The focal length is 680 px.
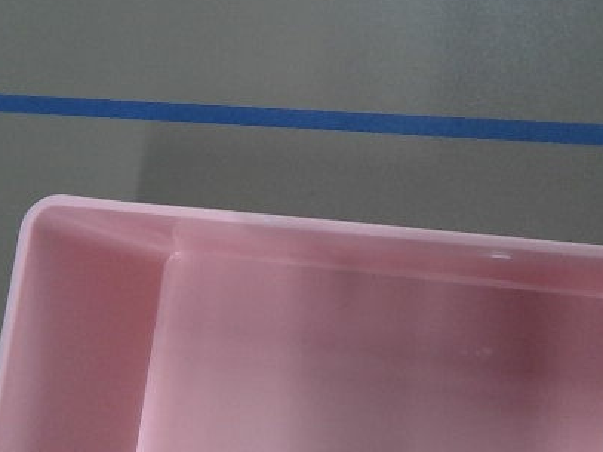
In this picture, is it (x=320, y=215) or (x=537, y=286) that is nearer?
(x=537, y=286)

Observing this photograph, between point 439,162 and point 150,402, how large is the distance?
0.188m

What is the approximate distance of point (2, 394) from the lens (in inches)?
10.29

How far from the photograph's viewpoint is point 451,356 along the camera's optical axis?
31.8 cm

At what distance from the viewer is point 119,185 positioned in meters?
0.378

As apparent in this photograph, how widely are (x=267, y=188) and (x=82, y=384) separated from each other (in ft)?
0.419

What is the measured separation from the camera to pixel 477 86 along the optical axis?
334 mm

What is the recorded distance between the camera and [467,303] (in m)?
0.319

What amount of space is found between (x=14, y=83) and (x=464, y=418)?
1.015 feet

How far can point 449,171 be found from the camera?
33.2 cm

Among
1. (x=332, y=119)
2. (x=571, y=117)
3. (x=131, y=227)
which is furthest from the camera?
(x=332, y=119)

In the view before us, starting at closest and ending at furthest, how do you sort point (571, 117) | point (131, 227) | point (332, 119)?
point (131, 227) → point (571, 117) → point (332, 119)

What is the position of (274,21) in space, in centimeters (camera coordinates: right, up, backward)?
(-1.4, 11.0, -36.7)

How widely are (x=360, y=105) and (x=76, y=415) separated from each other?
7.75 inches

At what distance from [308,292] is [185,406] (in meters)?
0.084

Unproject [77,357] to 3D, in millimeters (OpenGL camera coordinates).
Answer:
(-96, -57, -300)

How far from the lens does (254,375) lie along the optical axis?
0.341 meters

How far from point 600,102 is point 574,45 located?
0.104 ft

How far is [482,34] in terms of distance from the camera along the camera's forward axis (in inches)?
13.24

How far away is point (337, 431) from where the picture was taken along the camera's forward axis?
327 mm

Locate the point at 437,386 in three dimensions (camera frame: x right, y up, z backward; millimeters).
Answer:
(63, -74, -318)

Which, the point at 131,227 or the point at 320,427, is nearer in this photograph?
the point at 131,227

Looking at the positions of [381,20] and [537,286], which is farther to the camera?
[381,20]
